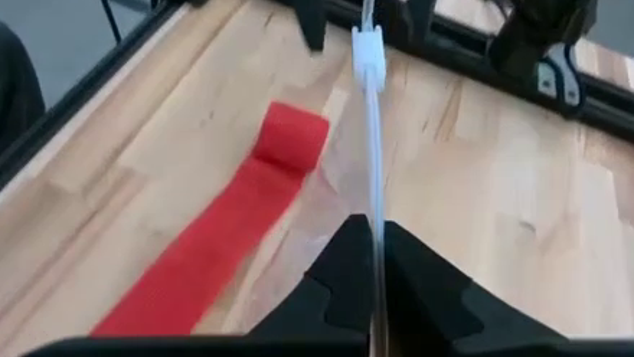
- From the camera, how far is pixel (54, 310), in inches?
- Approximately 11.8 in
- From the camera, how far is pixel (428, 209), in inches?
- Approximately 16.0 in
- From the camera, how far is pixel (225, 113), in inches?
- Approximately 16.5 in
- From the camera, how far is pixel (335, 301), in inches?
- Approximately 2.6 in
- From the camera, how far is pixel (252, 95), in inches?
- Approximately 17.3 in
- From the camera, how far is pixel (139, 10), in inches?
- Approximately 67.5 in
